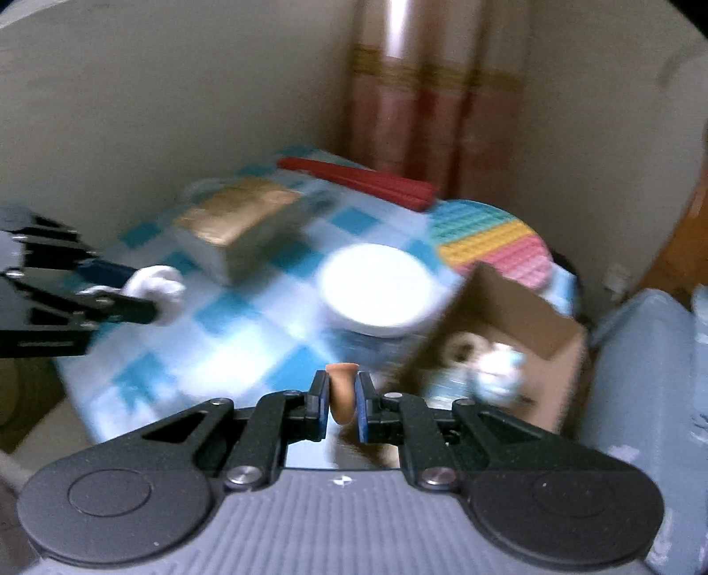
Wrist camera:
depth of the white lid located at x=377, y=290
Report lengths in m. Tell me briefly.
The z-distance from the camera to the white lid located at x=377, y=290 is 0.267 metres.
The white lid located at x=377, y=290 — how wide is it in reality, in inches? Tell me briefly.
The width across the white lid located at x=377, y=290 works out to 3.8 inches.
